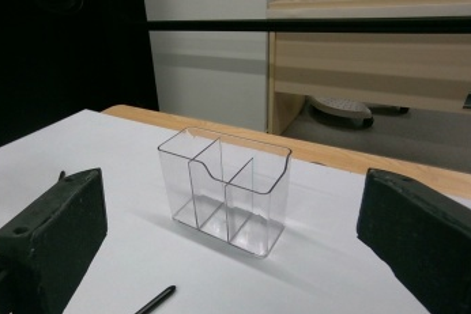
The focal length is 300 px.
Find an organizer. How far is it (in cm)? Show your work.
Position in the image: (226, 170)
Opposite edges: (210, 233), (233, 136)
Size in the image = √((233 − 210)² + (233 − 136)²) = 100 px
Physical size ≈ 11.1 cm
Distance = focal length × physical size ÷ size in the image = 300 × 11.1 ÷ 100 = 33.3 cm
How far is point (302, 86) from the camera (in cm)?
147.0
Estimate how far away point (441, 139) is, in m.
1.587
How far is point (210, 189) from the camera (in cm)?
29.3
